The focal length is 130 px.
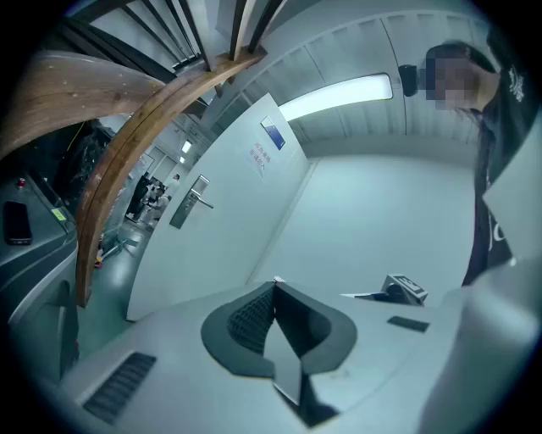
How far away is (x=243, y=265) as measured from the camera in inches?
42.54

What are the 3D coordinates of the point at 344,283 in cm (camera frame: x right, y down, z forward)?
(48.6, 45.2, 75.1)

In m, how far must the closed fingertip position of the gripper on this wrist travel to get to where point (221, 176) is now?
0.818

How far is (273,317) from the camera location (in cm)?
9.9

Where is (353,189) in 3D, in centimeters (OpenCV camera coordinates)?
(71.4, -24.8, 101.2)

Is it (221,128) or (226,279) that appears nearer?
(226,279)

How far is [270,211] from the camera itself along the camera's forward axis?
3.802ft

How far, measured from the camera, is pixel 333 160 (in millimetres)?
1289

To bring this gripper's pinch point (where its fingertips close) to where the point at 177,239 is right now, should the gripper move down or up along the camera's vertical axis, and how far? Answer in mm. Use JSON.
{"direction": "down", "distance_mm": 81}

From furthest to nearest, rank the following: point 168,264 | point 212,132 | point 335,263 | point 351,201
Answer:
point 212,132 → point 351,201 → point 335,263 → point 168,264

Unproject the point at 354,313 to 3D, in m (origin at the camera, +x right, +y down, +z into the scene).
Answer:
(0.044, 0.052, 0.052)

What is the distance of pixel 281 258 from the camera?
1.099 metres

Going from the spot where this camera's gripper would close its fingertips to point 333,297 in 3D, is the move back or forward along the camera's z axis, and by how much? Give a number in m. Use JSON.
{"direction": "back", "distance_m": 0.038}

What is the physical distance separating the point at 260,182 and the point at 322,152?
1.007 metres

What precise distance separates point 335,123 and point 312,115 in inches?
11.92

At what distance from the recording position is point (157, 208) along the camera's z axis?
2790 millimetres

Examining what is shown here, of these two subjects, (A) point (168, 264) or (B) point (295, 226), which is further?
(B) point (295, 226)

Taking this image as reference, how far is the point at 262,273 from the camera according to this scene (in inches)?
44.25

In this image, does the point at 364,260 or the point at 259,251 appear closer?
the point at 364,260

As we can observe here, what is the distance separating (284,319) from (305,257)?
3.179 ft

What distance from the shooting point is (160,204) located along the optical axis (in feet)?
9.157

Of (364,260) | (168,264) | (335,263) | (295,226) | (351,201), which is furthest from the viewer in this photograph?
(295,226)

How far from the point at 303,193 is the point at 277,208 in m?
0.333

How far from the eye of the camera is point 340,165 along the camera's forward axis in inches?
47.55

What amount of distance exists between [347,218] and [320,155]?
914 mm

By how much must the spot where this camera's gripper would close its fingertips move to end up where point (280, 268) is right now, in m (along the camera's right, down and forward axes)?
(0.060, 0.387, 0.950)

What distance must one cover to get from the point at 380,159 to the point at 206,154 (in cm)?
148.3
